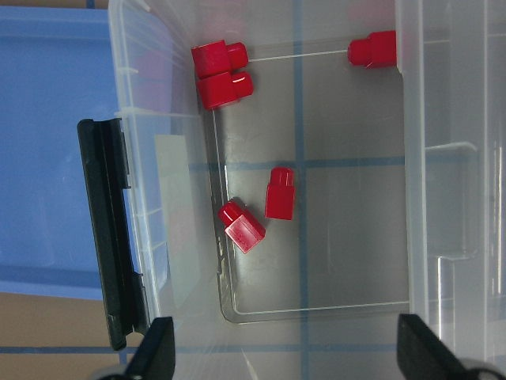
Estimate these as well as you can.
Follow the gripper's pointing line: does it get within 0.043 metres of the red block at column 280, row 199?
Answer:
Yes.
